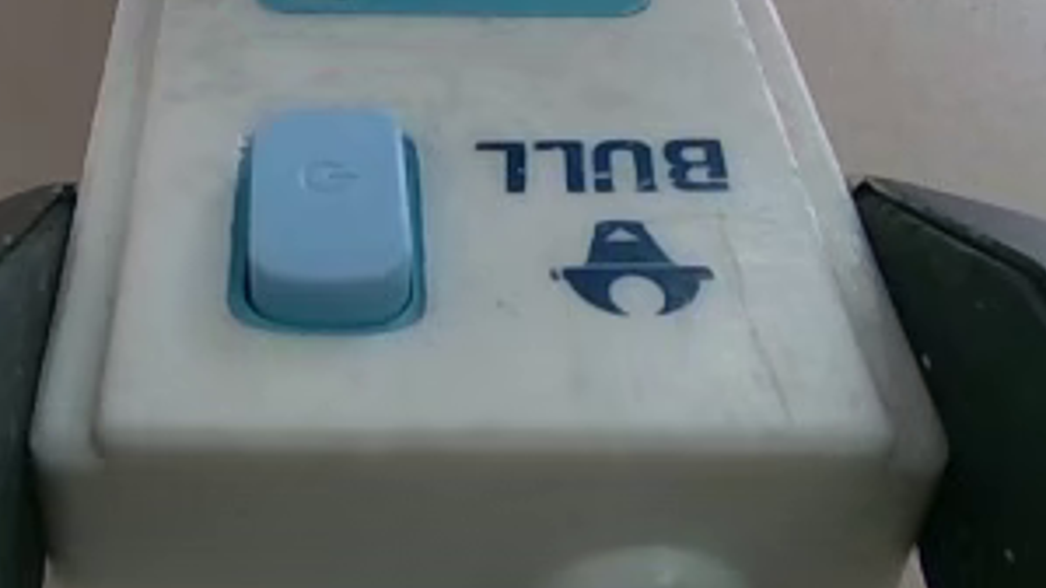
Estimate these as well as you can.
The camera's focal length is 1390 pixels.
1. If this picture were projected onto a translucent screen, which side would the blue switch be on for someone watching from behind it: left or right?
Right
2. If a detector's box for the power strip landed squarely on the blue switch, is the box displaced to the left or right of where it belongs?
Left
